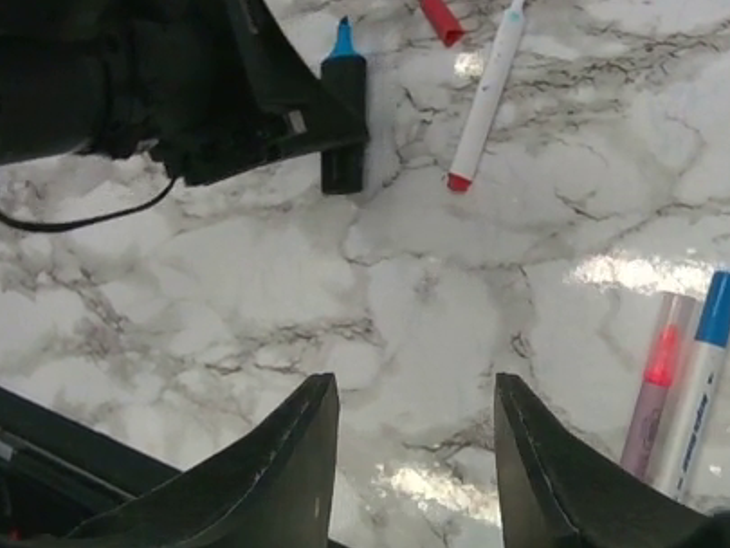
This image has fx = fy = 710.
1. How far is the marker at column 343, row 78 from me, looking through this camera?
~39.1 centimeters
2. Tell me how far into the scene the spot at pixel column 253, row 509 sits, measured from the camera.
~8.2 centimeters
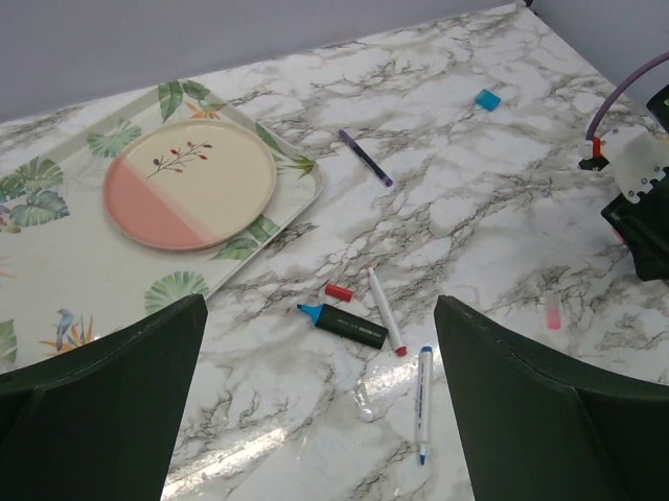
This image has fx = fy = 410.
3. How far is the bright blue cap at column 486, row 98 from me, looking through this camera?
~61.6 centimeters
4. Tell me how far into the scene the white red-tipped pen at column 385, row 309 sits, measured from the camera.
~44.3 centimeters
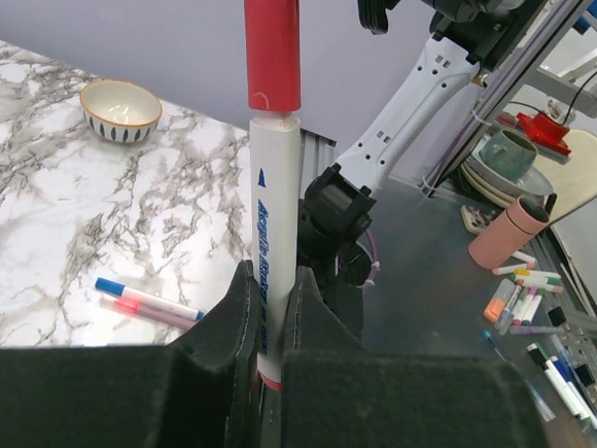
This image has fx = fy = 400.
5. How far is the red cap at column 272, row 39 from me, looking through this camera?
~8.4 centimeters
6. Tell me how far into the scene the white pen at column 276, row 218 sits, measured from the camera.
~10.4 centimeters
